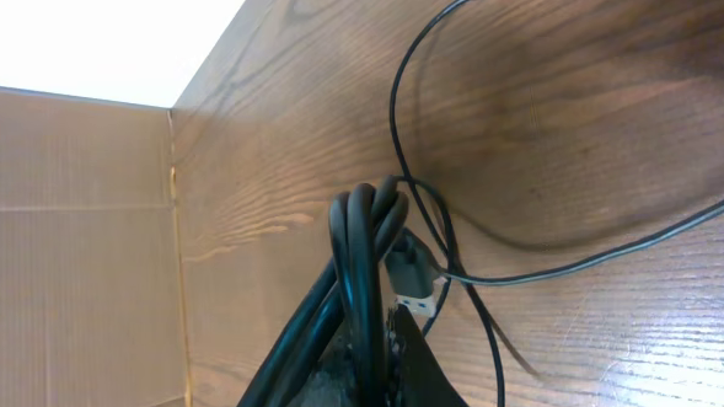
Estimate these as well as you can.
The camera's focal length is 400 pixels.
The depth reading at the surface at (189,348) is 79.2 centimetres.
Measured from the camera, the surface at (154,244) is 81.2 centimetres away.
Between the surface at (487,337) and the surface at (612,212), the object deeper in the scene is the surface at (487,337).
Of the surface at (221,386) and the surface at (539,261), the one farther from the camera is the surface at (221,386).
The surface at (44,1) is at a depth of 53.5 centimetres.
